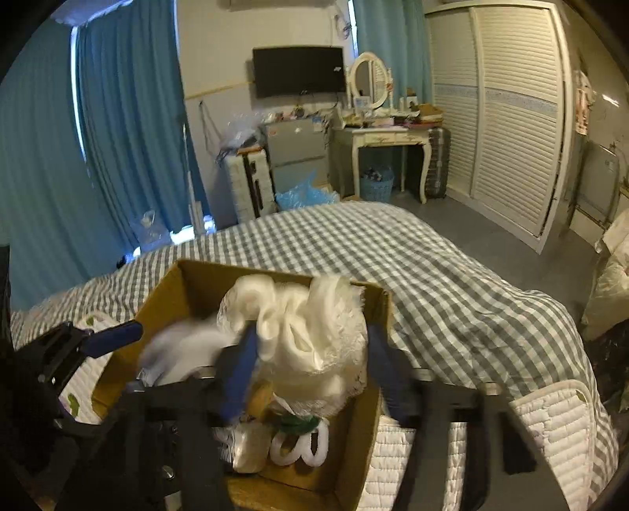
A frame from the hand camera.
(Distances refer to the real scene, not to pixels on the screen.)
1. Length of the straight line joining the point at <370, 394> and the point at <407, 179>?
~7.8ft
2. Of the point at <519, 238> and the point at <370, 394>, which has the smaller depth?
The point at <370, 394>
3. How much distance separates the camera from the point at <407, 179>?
~7.1ft
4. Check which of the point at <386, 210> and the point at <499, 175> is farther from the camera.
The point at <499, 175>
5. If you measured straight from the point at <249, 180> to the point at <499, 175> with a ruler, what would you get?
~6.5ft
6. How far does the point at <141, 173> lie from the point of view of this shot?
~4.9ft
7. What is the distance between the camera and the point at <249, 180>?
~4.9ft
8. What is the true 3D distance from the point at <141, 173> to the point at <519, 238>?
~10.3ft
